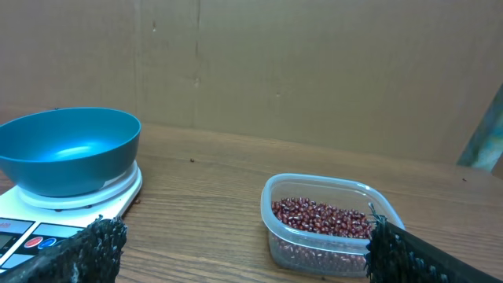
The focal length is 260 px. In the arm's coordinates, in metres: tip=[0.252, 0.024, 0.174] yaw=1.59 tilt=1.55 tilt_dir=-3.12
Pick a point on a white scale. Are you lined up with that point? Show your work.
White scale: pixel (41, 219)
Spot straight below the gripper: below the image
Gap right in the image ≈ -0.226 m
Gap up in the image ≈ 0.154 m
Image right, in the arm's axes = (cos(yaw), sin(yaw)) = (cos(1.59), sin(1.59)) = (-0.019, 1.000)
Image up, in the arm's axes = (-sin(yaw), cos(yaw)) = (-1.000, -0.019)
Move = gap right × image right + gap up × image up = -0.226 × (-0.019, 1.000) + 0.154 × (-1.000, -0.019) = (-0.150, -0.229) m
Target = tip + move = (0.252, 0.024) + (-0.150, -0.229) = (0.102, -0.205) m
Distance to move = √((-0.150)² + (-0.229)²) = 0.274 m
Lined up (within 0.02 m)? 0.274 ≥ 0.02, so no
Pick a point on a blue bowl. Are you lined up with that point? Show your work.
Blue bowl: pixel (68, 148)
Spot straight below the gripper: below the image
Gap right in the image ≈ -0.268 m
Gap up in the image ≈ 0.277 m
Image right, in the arm's axes = (cos(yaw), sin(yaw)) = (cos(1.59), sin(1.59)) = (-0.019, 1.000)
Image up, in the arm's axes = (-sin(yaw), cos(yaw)) = (-1.000, -0.019)
Move = gap right × image right + gap up × image up = -0.268 × (-0.019, 1.000) + 0.277 × (-1.000, -0.019) = (-0.272, -0.273) m
Target = tip + move = (0.252, 0.024) + (-0.272, -0.273) = (-0.020, -0.249) m
Distance to move = √((-0.272)² + (-0.273)²) = 0.385 m
Lined up (within 0.02 m)? 0.385 ≥ 0.02, so no
